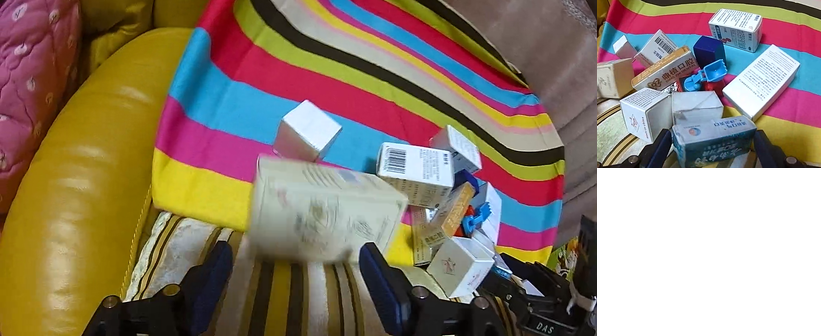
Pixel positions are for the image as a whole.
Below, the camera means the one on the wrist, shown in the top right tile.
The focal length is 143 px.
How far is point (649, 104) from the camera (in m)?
0.115
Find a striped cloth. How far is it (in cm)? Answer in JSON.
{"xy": [815, 60], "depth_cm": 16.4}
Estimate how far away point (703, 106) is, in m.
0.121
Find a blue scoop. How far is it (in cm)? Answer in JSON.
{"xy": [713, 72], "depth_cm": 13.8}
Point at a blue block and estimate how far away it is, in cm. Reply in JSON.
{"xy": [708, 50], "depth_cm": 14.6}
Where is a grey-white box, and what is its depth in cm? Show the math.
Pixel: (696, 106)
Endpoints: (672, 109), (722, 103)
Apparent span = √((722 − 672)² + (109 − 103)²) = 50 px
Actual span ≈ 4.3 cm
Distance = focal length × actual span / apparent span = 143 × 4.3 / 50 = 12.3 cm
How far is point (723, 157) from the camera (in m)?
0.109
